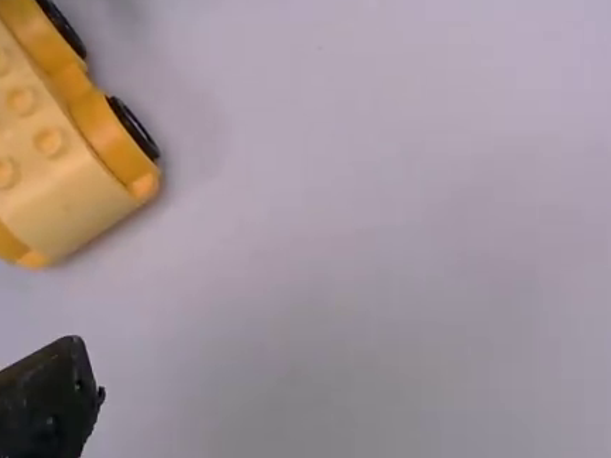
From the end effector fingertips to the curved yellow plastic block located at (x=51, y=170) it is 123 millimetres.
